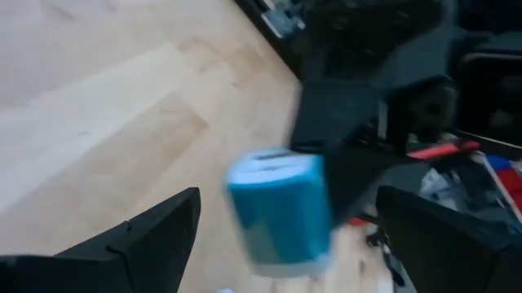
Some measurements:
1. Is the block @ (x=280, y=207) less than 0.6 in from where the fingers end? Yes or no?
No
